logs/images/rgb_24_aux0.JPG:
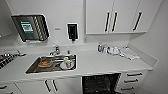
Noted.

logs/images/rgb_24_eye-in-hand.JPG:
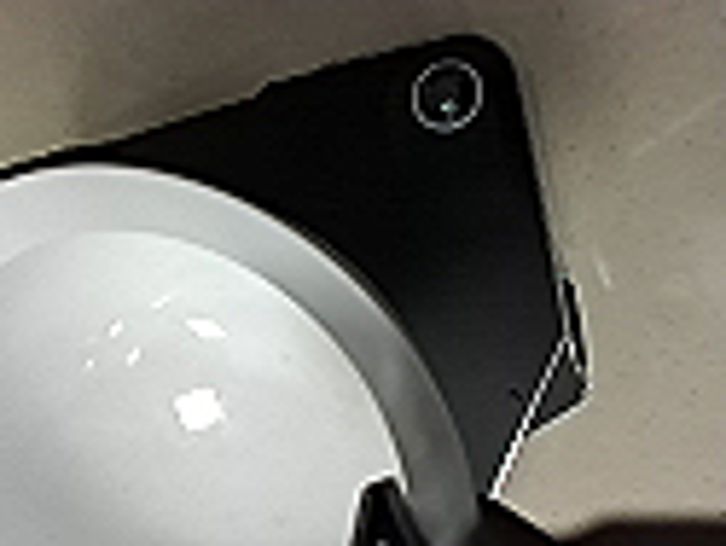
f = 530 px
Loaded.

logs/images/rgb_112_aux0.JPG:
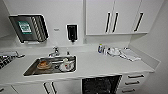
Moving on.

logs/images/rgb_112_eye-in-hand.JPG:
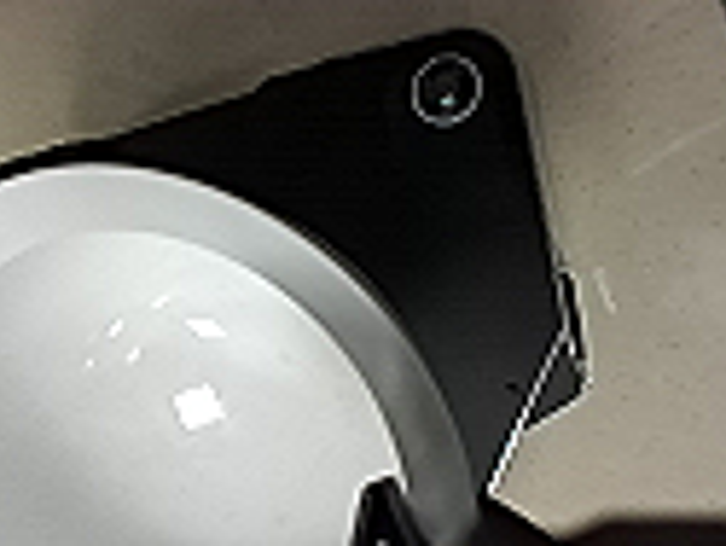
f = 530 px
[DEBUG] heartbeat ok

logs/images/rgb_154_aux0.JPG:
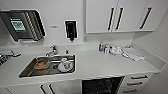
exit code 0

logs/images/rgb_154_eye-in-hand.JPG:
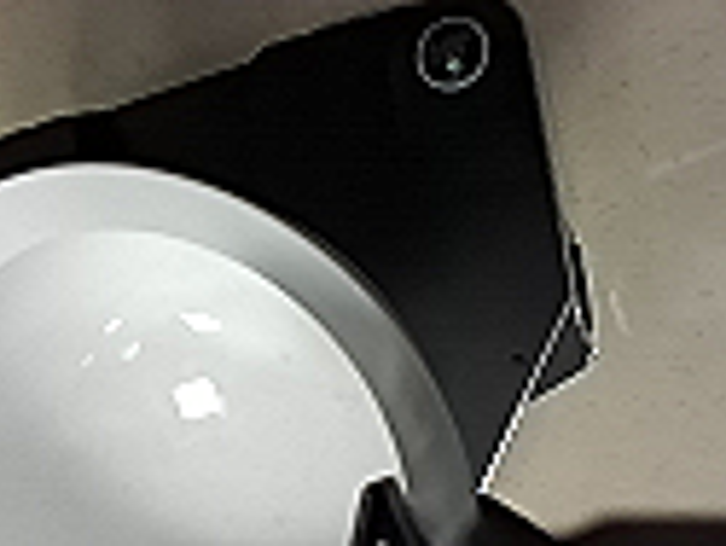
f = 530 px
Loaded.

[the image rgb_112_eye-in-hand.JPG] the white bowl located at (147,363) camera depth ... 16.8 cm
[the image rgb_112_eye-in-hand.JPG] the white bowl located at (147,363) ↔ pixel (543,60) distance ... 48.9 cm
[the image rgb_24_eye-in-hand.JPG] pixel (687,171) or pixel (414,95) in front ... pixel (414,95)
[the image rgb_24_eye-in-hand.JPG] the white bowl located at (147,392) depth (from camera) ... 16.9 cm
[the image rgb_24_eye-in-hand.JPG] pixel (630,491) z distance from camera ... 67.5 cm
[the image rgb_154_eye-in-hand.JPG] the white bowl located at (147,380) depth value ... 16.6 cm
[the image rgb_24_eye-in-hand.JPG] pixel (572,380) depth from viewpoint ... 42.1 cm
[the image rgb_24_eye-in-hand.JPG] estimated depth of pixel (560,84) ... 52.6 cm
